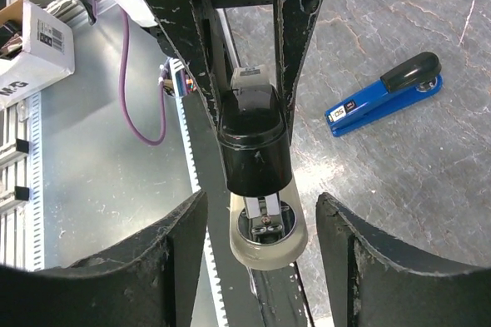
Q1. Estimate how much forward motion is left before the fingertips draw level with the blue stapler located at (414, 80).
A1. 227mm.

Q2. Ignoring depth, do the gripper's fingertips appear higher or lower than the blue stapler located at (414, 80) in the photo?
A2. Lower.

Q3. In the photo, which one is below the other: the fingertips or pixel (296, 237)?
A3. Pixel (296, 237).

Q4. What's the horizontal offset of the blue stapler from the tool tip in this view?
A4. 179mm to the right.

